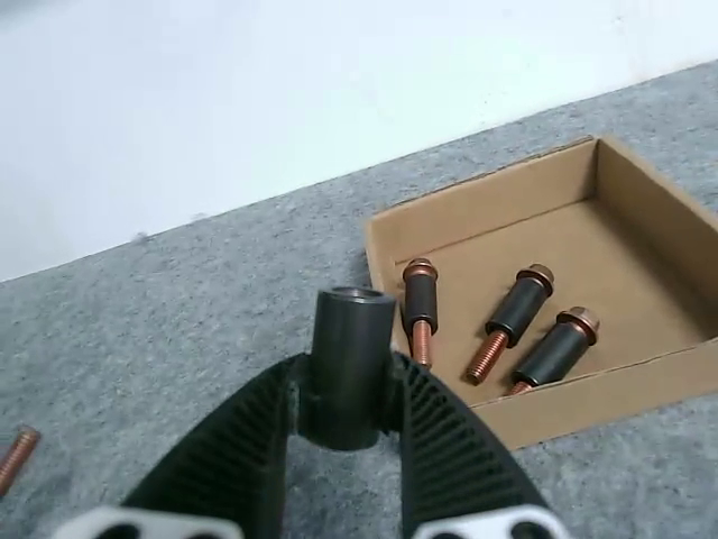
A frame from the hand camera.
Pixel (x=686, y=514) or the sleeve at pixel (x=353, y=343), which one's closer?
Pretty sure it's the sleeve at pixel (x=353, y=343).

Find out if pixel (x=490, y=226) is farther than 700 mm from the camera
no

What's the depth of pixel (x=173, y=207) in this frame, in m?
It's 0.469 m away.

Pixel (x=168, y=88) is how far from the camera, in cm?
Maybe 40.5 cm.

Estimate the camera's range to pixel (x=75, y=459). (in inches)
Its depth is about 11.2 in.

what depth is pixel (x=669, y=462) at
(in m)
Its depth is about 0.189 m.

